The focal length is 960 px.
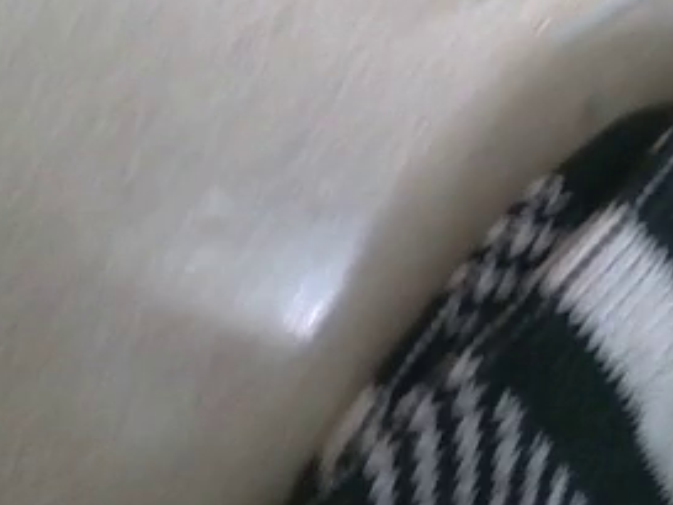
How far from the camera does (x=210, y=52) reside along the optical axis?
92 mm

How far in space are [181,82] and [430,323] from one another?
0.127 feet

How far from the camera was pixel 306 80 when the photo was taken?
0.098 meters

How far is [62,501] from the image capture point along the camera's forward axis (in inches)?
3.70

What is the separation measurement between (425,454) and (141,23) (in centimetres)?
5.1

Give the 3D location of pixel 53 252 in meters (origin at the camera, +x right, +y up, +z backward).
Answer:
(-0.026, 0.000, -0.088)

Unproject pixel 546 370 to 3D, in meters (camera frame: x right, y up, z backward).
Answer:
(0.022, -0.013, -0.101)

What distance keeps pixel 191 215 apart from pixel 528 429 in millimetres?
42

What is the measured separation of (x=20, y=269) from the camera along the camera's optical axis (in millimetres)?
87

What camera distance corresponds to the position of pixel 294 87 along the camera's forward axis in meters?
0.098

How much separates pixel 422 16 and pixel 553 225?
0.087 ft

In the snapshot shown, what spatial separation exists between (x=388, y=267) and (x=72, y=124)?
0.039m

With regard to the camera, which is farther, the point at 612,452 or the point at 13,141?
the point at 612,452

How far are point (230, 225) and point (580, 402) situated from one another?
0.042 meters

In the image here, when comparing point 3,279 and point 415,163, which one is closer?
point 3,279

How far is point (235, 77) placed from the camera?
94mm

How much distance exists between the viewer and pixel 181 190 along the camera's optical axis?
9.4 centimetres

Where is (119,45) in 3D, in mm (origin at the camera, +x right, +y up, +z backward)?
(-20, 19, -88)

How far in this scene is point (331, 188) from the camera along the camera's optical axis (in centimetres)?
10.2

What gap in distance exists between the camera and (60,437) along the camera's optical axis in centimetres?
9.2
